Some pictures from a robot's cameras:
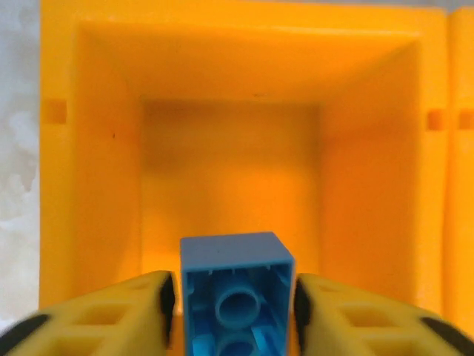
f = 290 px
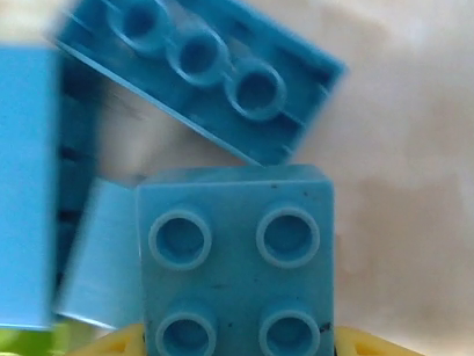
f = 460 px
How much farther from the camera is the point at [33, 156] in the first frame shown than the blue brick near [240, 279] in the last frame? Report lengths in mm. 81 millimeters
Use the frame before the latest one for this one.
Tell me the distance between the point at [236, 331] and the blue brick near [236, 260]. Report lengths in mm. 23 millimeters
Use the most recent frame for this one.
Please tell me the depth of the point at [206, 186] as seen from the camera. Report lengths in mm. 71 millimeters
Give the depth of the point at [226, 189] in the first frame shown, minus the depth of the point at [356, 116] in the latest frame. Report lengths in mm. 30 millimeters
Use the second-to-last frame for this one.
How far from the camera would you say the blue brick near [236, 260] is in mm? 85 millimeters
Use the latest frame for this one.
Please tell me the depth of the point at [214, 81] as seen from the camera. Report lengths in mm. 108 millimeters
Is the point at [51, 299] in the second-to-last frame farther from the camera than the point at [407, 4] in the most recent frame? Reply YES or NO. NO
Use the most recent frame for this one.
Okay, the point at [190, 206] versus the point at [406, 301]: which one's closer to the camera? the point at [190, 206]
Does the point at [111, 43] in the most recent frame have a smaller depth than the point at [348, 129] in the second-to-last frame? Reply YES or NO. YES
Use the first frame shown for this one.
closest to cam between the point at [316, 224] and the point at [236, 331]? the point at [236, 331]
